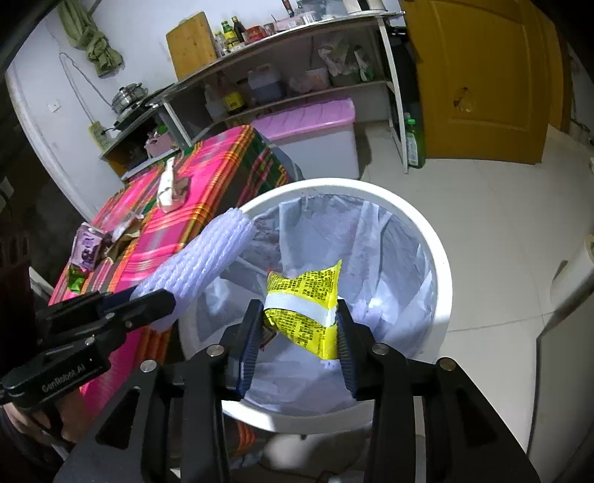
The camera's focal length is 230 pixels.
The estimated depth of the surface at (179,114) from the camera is 915 mm.
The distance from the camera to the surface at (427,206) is 783 mm.
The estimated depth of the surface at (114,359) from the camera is 152 mm.
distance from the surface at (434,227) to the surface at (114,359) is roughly 907 mm
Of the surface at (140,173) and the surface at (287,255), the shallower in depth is the surface at (287,255).
